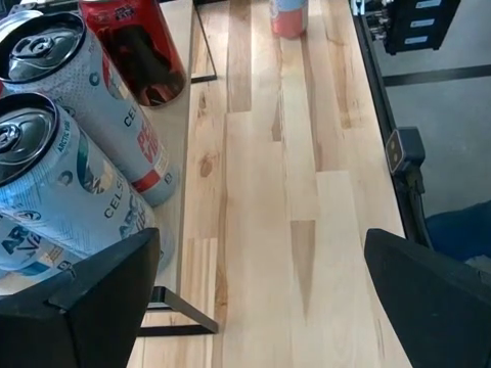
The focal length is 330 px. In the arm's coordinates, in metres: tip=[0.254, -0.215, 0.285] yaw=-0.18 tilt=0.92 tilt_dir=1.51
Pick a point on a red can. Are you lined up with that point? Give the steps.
Red can: at (126, 21)
Where the gripper would land if lowered straight down: (289, 348)
Offset right in the image ≈ -0.105 m
Offset up in the image ≈ 0.210 m
Image right, in the arm's axes = (cos(yaw), sin(yaw)) = (cos(-0.18), sin(-0.18)) = (0.984, -0.179)
Image up, in the arm's axes = (-sin(yaw), cos(yaw)) = (0.179, 0.984)
Move = offset right × image right + offset up × image up = -0.105 × (0.984, -0.179) + 0.210 × (0.179, 0.984) = (-0.066, 0.225) m
New position = tip + move = (0.254, -0.215) + (-0.066, 0.225) = (0.188, 0.010) m
Length of the move = √((-0.066)² + 0.225²) = 0.234 m
Lined up (within 0.02 m)? 0.234 ≥ 0.02, so no
